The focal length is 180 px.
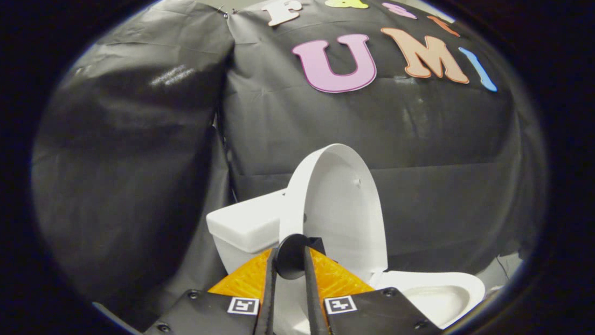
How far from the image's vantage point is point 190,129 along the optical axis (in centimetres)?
46.8

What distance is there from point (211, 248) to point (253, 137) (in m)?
0.456

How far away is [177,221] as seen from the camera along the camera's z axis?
1.176 feet

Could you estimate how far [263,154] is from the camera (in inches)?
24.83

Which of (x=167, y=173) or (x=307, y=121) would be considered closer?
(x=167, y=173)

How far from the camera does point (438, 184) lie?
1.499 feet

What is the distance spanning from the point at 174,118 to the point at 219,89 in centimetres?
28.3

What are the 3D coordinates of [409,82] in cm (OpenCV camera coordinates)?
(37.9, -34.3, 44.6)

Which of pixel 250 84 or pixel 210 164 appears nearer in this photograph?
pixel 210 164

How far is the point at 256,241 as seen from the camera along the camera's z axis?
0.569 ft

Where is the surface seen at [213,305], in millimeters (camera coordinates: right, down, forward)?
(-37, 68, 46)

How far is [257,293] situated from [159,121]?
1.637 feet

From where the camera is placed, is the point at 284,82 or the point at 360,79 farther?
the point at 284,82

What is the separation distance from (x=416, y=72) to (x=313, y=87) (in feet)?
1.285

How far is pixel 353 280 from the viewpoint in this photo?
78mm

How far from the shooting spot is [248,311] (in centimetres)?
4.7

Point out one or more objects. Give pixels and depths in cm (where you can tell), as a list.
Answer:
- lid (338, 209)
- dark round knob (290, 255): 11.9 cm
- small white toilet (429, 294)

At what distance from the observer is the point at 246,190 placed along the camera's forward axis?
65.7 centimetres
